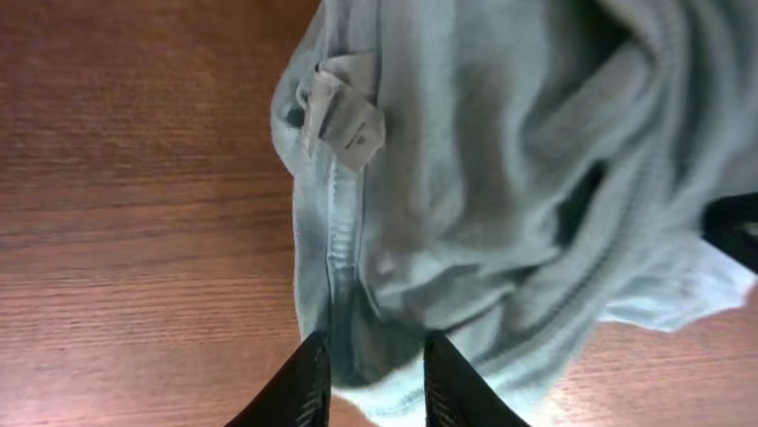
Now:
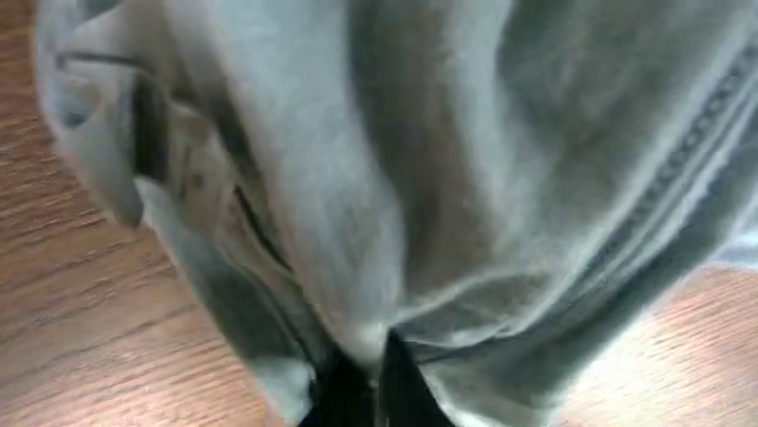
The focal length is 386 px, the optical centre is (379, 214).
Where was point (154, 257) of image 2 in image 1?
[259, 213]
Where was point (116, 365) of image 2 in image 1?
[208, 278]
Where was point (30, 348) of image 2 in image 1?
[161, 248]
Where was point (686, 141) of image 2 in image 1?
[614, 238]
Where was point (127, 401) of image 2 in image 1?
[204, 305]
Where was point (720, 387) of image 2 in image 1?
out of view
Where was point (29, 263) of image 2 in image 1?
[183, 193]
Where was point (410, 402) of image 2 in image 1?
on the gripper
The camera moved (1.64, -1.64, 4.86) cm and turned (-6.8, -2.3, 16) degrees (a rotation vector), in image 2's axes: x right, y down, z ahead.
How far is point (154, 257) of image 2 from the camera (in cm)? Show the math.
Same point in image 1: (259, 213)
Lens distortion: small
Corrected for the turn = (259, 213) rotated by (6.8, 2.3, -16) degrees = (273, 199)
Disparity in x = 273 - 154 = 119 px
Pixels from centre = 273 - 379 = -106 px
Depth = (focal length * move right - pixels from centre * move ahead) / disparity = (386 * 1.64 - (-106) * 4.86) / 119 = (633.04 - (-515.16)) / 119 = 1148.2 / 119 = 9.6 cm
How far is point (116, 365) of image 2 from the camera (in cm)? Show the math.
Same point in image 1: (208, 278)
Lens distortion: small
Corrected for the turn = (208, 278) rotated by (6.8, 2.3, -16) degrees = (246, 272)
Disparity in x = 246 - 116 = 130 px
Pixels from centre = 246 - 379 = -133 px
Depth = (focal length * move right - pixels from centre * move ahead) / disparity = (386 * 1.64 - (-133) * 4.86) / 130 = (633.04 - (-646.38)) / 130 = 1279.42 / 130 = 9.8 cm
